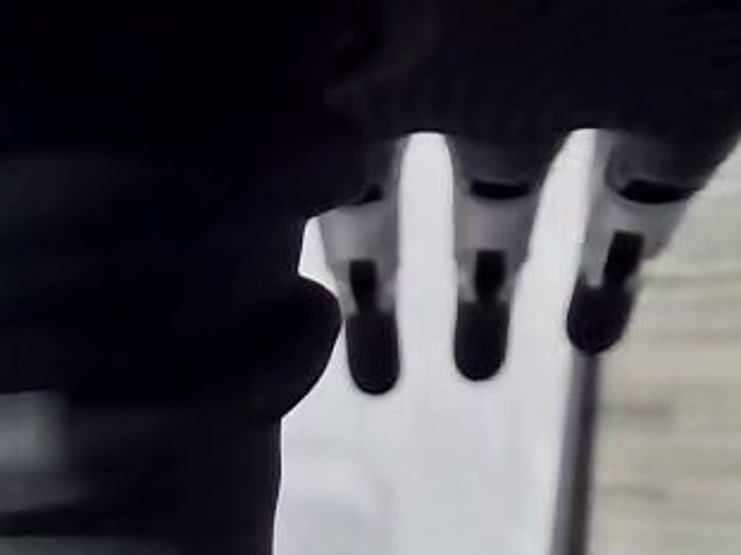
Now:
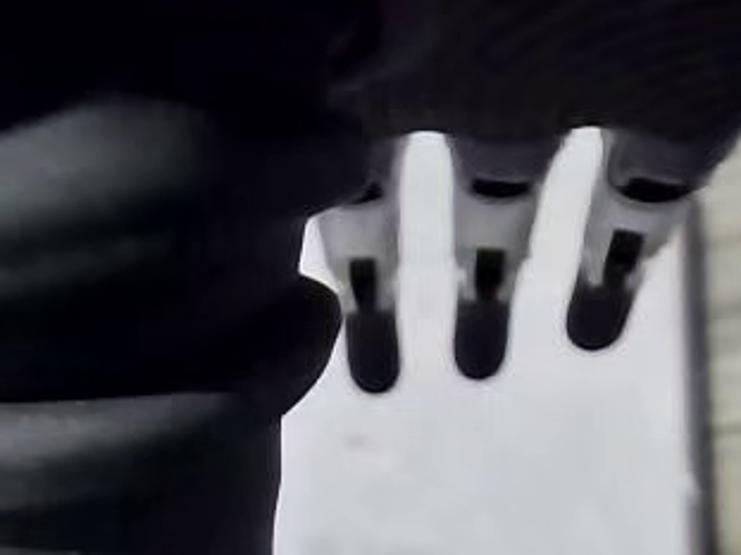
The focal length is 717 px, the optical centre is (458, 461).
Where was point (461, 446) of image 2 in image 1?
hidden
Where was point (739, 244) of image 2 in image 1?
hidden
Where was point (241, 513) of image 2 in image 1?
on the gripper
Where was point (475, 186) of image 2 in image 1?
on the gripper
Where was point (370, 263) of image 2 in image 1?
on the gripper
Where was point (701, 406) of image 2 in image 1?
hidden
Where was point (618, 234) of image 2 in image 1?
on the gripper
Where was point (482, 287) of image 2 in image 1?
on the gripper
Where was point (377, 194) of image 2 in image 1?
on the gripper
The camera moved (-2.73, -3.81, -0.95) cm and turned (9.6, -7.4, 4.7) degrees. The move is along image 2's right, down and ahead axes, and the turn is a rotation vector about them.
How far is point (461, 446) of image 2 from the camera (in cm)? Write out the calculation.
In image 1: hidden, so can't triangulate
Depth ≈ 37.5 cm
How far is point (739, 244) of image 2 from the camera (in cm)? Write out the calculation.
In image 1: hidden, so can't triangulate
Depth ≈ 68.7 cm
